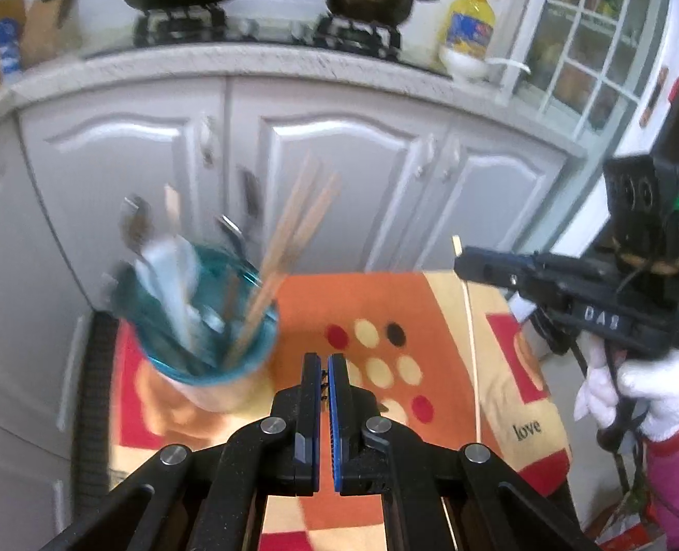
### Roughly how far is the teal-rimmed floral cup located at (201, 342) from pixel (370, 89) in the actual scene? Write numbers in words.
fifty centimetres

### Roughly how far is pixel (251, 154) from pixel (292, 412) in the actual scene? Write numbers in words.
fifty-seven centimetres

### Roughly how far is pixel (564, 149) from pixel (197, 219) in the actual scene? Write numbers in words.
ninety-five centimetres

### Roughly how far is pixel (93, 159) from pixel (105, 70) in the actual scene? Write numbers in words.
twenty centimetres

